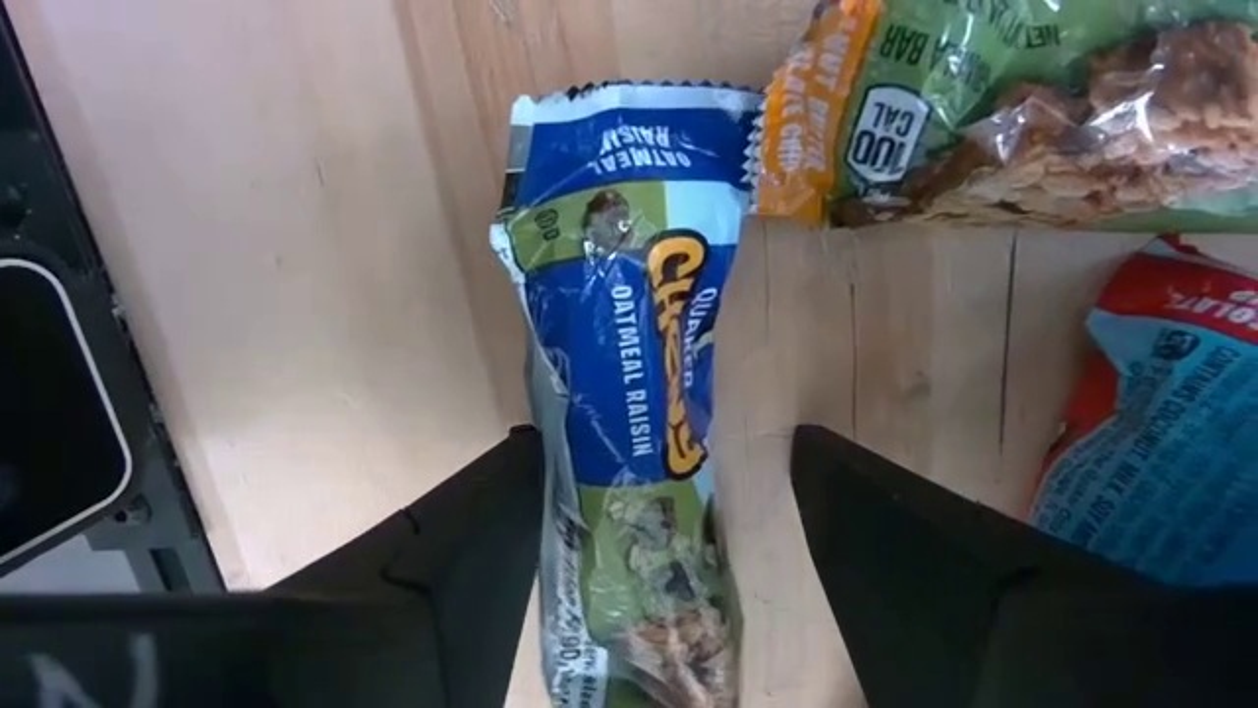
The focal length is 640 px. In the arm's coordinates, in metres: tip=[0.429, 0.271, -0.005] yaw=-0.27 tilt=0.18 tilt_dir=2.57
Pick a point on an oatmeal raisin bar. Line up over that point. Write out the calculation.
Oatmeal raisin bar: pixel (629, 374)
Spot straight below the gripper: (688, 458)
Offset right in the picture ≈ -0.005 m
Offset up in the picture ≈ 0.026 m
Picture right, in the arm's axes = (cos(yaw), sin(yaw)) = (cos(-0.27), sin(-0.27)) = (0.964, -0.267)
Picture up, in the arm's axes = (-sin(yaw), cos(yaw)) = (0.267, 0.964)
Move = offset right × picture right + offset up × picture up = -0.005 × (0.964, -0.267) + 0.026 × (0.267, 0.964) = (0.002, 0.026) m
Target = tip + move = (0.429, 0.271) + (0.002, 0.026) = (0.431, 0.297) m
Length of the move = √(0.002² + 0.026²) = 0.026 m
Lined up before moving (within 0.02 m)? 0.026 ≥ 0.02, so no
